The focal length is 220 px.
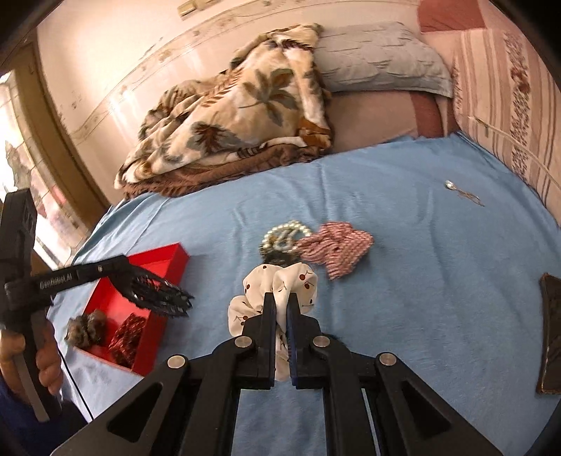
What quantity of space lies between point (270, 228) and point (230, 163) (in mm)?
281

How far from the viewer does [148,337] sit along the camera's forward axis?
231mm

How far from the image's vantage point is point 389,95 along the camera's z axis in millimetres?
403

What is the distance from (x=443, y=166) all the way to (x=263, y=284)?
43.6 cm

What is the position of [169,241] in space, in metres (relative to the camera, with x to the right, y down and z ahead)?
(-0.237, 0.000, 0.436)

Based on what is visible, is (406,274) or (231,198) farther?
(231,198)

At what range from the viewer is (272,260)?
0.966 ft

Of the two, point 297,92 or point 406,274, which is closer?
point 406,274

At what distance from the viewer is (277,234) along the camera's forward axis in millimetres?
330

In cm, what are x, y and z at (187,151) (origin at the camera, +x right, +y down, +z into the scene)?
(-23.8, -24.2, 50.4)

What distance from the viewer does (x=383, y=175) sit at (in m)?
0.36

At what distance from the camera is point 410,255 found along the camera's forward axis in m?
0.23

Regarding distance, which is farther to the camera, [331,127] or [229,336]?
[331,127]

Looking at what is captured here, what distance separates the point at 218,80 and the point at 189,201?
488mm

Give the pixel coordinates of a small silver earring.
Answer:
(461, 193)

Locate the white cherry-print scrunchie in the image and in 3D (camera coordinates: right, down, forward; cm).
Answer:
(276, 280), at (0.0, 2.5, 13.6)

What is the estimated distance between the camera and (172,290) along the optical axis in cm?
21.9

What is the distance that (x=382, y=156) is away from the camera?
41.7 cm

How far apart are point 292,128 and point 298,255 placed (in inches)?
14.38
